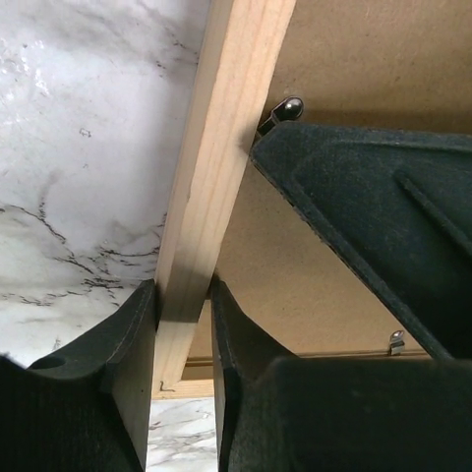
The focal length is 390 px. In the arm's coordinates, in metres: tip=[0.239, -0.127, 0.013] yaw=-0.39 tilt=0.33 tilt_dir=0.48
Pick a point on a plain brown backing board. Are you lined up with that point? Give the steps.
Plain brown backing board: at (416, 64)
Spot straight below the gripper: (184, 289)
Gap right in the picture: about 0.072 m
Gap up in the picture: about 0.078 m
Picture right, in the arm's axes = (cos(yaw), sin(yaw)) = (cos(-0.39), sin(-0.39)) = (0.925, -0.380)
Picture up, in the arm's axes = (-sin(yaw), cos(yaw)) = (0.380, 0.925)
Move = gap right * picture right + gap up * picture up = 0.072 * (0.925, -0.380) + 0.078 * (0.380, 0.925) = (0.096, 0.045) m
Target = tip + move = (0.239, -0.127) + (0.096, 0.045) = (0.335, -0.082) m
Length of the move = sqrt(0.096^2 + 0.045^2) = 0.106 m
Lined up (within 0.02 m)? 0.106 >= 0.02, so no
